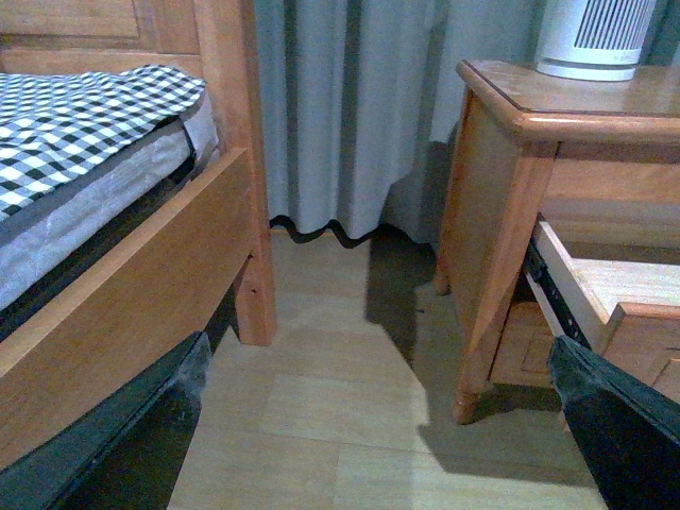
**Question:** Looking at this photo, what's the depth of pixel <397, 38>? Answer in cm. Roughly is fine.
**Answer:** Around 89 centimetres.

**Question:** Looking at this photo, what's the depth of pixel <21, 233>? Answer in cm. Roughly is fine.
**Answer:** Around 28 centimetres.

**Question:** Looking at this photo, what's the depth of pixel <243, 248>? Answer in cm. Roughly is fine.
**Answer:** Around 62 centimetres.

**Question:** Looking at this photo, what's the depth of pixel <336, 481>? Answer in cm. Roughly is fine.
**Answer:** Around 60 centimetres.

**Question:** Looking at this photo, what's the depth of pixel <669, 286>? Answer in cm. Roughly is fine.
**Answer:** Around 44 centimetres.

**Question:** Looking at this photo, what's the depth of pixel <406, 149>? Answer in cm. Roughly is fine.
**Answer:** Around 104 centimetres.

